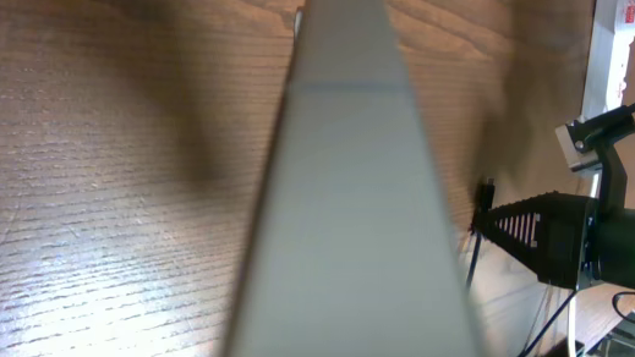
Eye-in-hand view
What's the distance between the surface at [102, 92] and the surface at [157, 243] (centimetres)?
About 7.6 centimetres, straight-line.
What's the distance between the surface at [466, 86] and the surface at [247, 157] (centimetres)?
About 20.4 centimetres, straight-line.
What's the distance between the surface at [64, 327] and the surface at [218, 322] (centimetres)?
About 7.6 centimetres, straight-line.
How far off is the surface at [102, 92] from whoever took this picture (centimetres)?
Depth: 17.5 centimetres.
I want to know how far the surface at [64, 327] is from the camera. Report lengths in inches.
It's 7.3 inches away.
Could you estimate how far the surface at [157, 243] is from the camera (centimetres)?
That's 20.2 centimetres.
